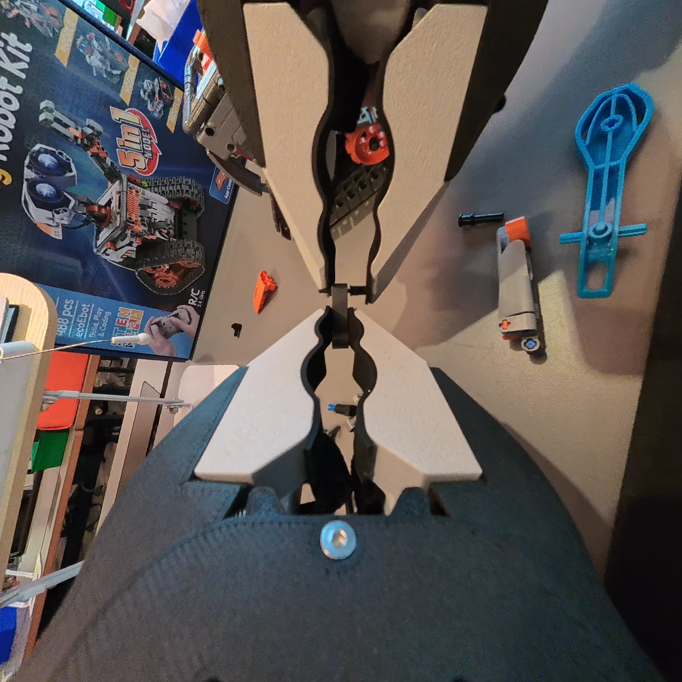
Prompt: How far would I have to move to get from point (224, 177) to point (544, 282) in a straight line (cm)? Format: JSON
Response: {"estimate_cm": 39.1}

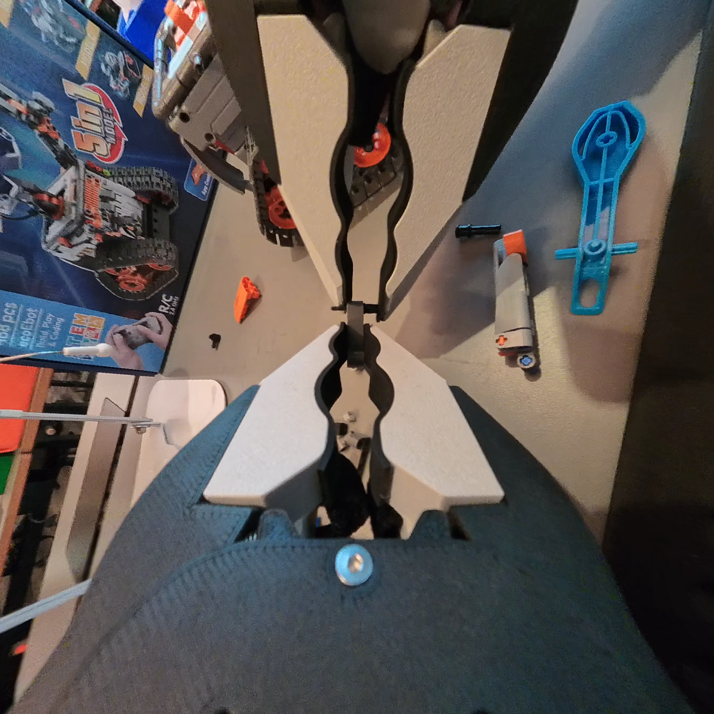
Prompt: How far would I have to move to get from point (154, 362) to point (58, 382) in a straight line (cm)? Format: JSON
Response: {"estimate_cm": 332.9}

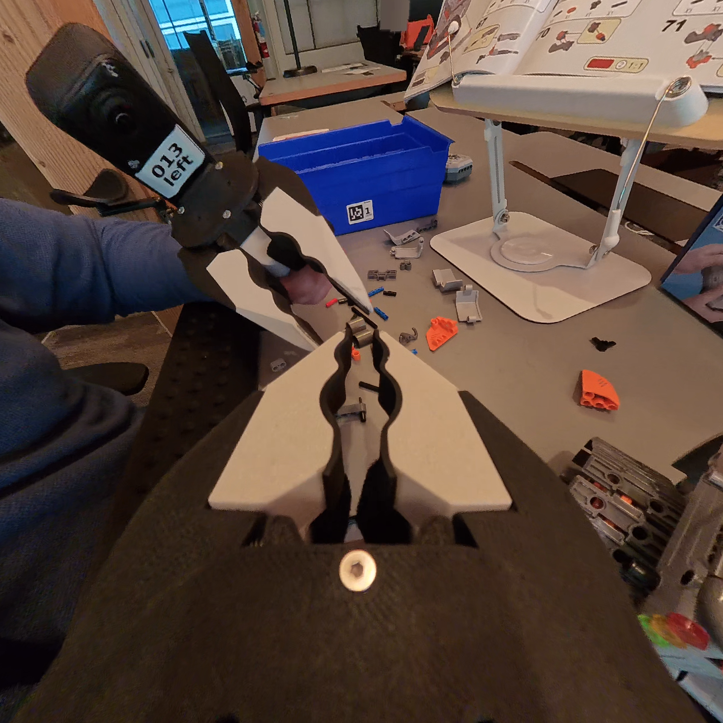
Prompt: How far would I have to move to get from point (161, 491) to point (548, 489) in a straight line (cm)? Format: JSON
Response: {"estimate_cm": 8.4}

